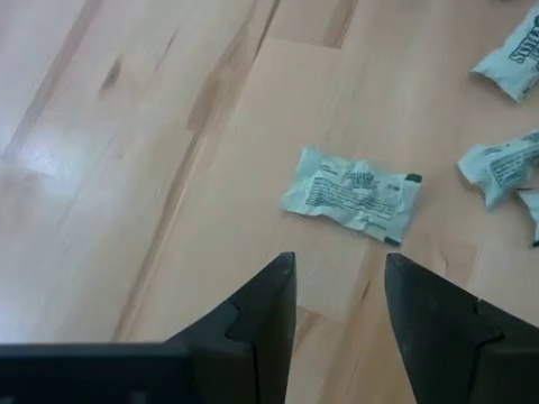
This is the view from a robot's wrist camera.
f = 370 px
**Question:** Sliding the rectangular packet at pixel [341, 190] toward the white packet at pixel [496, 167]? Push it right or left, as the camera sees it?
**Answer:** Right.

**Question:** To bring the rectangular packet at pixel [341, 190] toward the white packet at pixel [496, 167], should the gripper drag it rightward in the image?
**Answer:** Yes.

